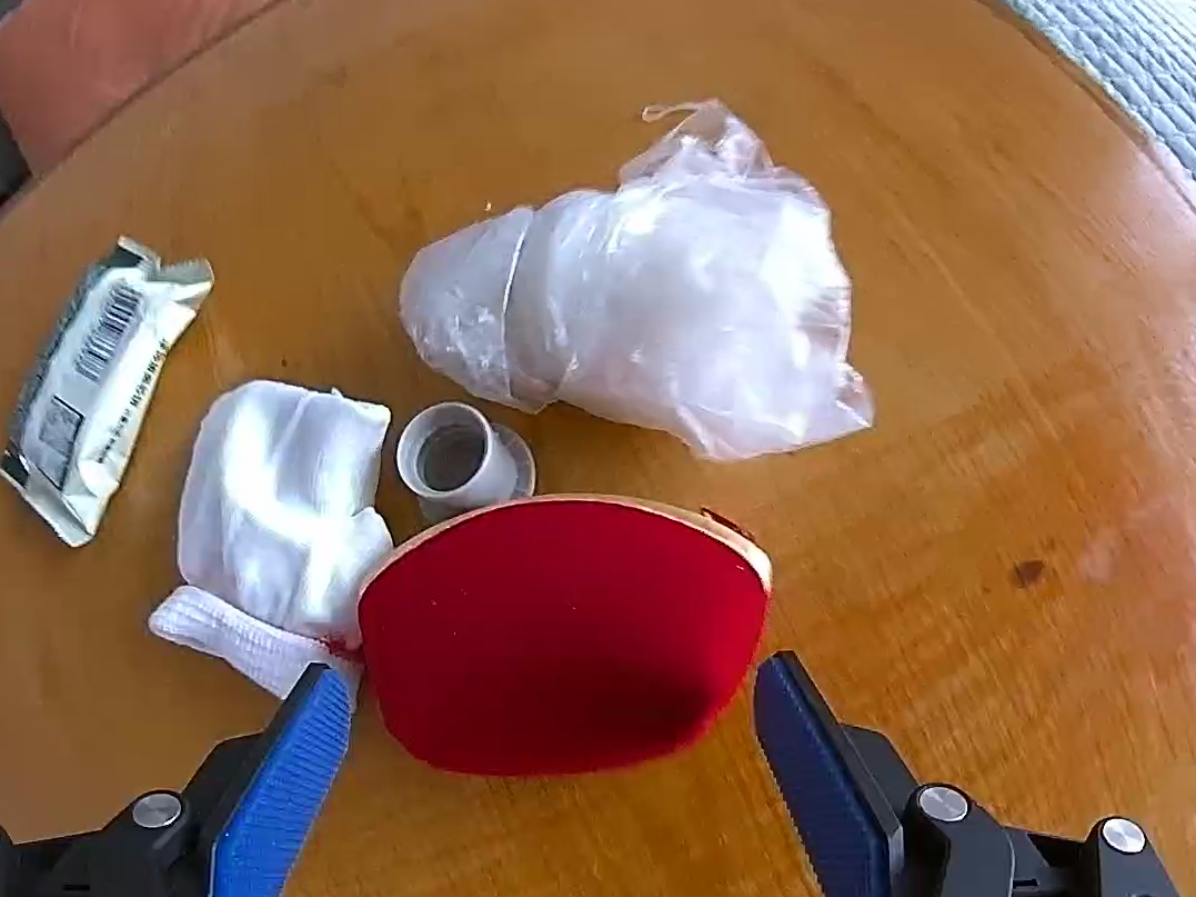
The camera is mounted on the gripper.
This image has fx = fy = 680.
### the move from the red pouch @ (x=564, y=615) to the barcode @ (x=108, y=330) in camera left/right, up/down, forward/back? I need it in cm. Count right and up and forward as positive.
-16.1, 8.1, 7.4

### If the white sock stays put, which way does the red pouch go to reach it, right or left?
left

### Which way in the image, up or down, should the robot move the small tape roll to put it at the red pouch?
down

